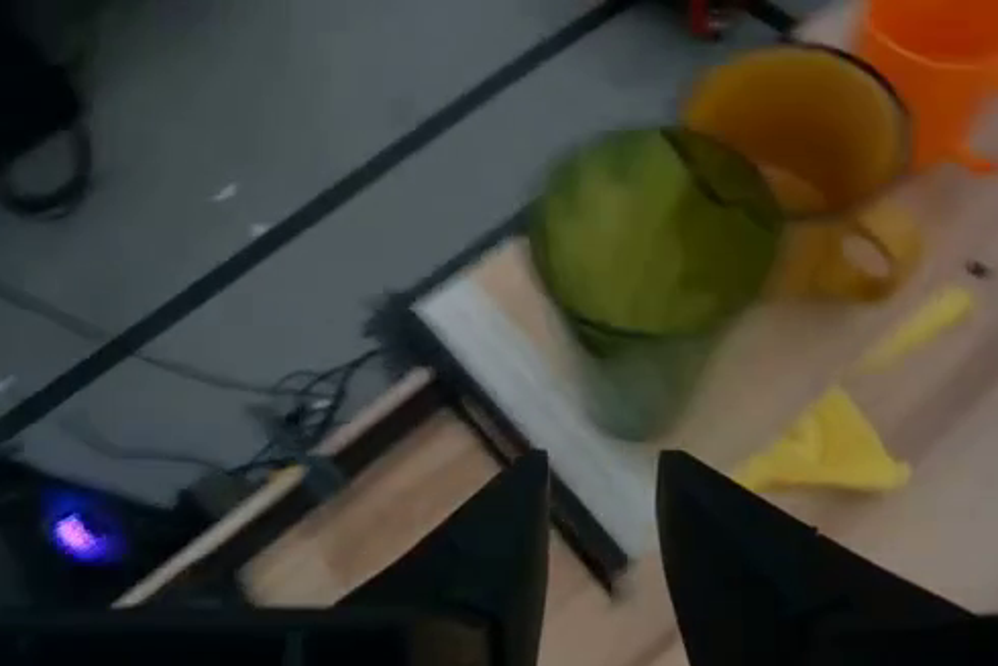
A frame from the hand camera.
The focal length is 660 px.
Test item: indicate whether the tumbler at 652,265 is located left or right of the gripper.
Right.
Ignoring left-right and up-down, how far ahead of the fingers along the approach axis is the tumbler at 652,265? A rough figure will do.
18 centimeters.
